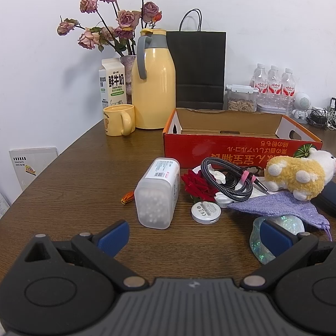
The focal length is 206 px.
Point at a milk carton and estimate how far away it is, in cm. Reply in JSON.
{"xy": [112, 82], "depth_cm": 59.4}
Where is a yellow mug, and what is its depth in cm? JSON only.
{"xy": [119, 119], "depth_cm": 52.6}
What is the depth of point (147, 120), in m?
0.58
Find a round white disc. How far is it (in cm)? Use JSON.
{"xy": [206, 212], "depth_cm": 27.1}
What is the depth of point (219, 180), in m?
0.31
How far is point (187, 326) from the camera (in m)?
0.04
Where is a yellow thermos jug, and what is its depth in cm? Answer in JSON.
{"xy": [154, 81], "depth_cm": 53.3}
